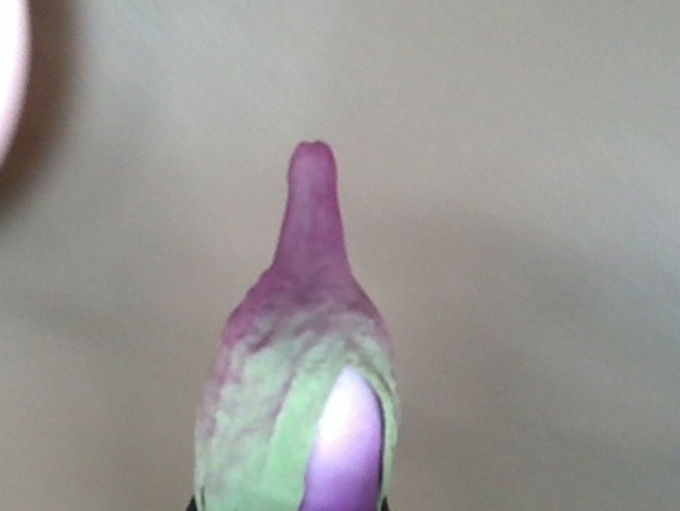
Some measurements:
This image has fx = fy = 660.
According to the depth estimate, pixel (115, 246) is 263 millimeters from the camera.
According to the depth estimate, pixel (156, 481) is 279 millimeters from the camera.
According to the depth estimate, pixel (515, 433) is 268 millimeters from the camera.
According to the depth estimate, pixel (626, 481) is 269 millimeters from the camera.
